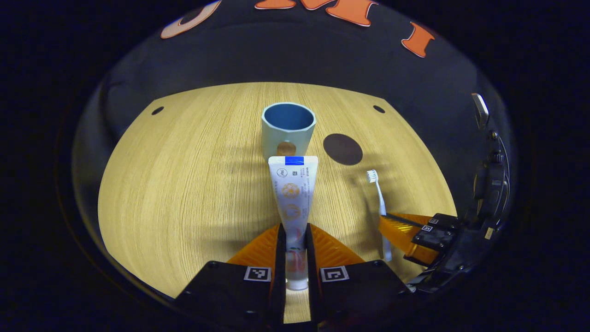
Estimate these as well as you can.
Question: What's the z-distance of point (262, 75) from the camera? [cm] Reply in plain English.
Answer: The camera is 42.9 centimeters from point (262, 75).

Question: What distance separates the toothpaste tube seen at (293, 198) from point (179, 219)? [cm] Reply in plain English.
Answer: Best guess: 20.1 centimeters.

Question: What's the range from the camera to the toothpaste tube seen at (293, 198)? [cm] Reply in plain English.
Answer: It's roughly 12.1 centimeters from the lens.

